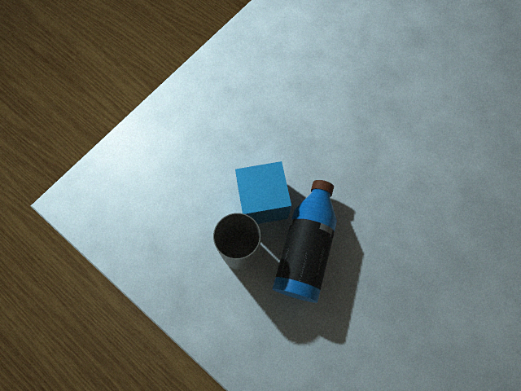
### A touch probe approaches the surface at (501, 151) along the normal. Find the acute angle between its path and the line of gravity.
approx. 0 degrees

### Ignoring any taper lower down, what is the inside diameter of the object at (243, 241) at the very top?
approx. 5.3 cm

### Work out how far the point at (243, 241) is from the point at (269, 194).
approx. 8.2 cm

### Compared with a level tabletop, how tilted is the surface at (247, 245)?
approx. 0 degrees

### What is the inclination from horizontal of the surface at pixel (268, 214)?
approx. 90 degrees

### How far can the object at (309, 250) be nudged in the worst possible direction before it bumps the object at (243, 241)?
approx. 2.9 cm

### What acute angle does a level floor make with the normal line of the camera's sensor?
approx. 71 degrees

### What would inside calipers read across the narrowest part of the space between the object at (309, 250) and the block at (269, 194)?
approx. 0.5 cm

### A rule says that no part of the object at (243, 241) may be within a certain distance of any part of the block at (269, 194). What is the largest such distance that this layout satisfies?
approx. 0.8 cm

